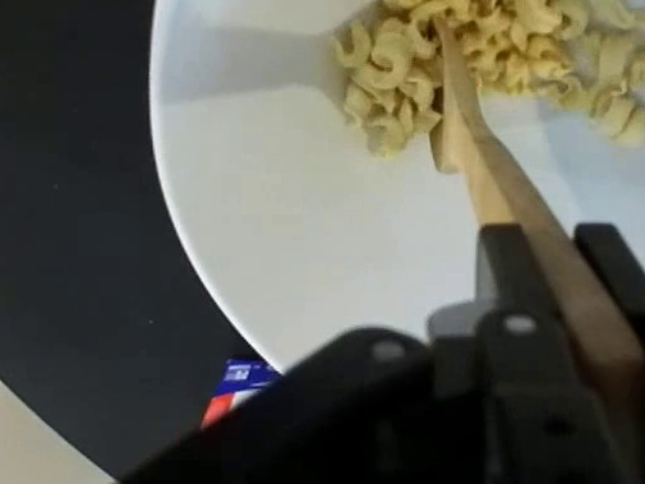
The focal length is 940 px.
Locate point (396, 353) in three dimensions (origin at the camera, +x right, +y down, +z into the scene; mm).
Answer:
(10, 14, 120)

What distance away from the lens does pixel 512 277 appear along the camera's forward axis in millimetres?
145

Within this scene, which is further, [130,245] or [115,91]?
[130,245]

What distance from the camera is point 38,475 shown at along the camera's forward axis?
119.2 centimetres

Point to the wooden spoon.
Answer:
(506, 184)

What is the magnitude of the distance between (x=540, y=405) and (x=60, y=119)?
1.534 ft

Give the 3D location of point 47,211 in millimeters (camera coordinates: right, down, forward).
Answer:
(-168, -19, 589)

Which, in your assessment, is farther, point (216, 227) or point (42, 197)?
point (42, 197)

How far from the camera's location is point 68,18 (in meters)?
0.48

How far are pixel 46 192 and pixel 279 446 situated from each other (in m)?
0.50

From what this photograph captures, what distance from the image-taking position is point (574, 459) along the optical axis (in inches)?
3.64

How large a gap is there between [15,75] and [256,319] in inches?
10.31

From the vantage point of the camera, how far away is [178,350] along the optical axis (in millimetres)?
660

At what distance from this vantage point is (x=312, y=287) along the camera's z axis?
346mm

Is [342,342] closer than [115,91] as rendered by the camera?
Yes

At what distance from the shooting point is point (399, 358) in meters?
0.12

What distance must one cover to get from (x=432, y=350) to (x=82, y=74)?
410mm

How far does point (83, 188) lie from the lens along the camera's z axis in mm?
565
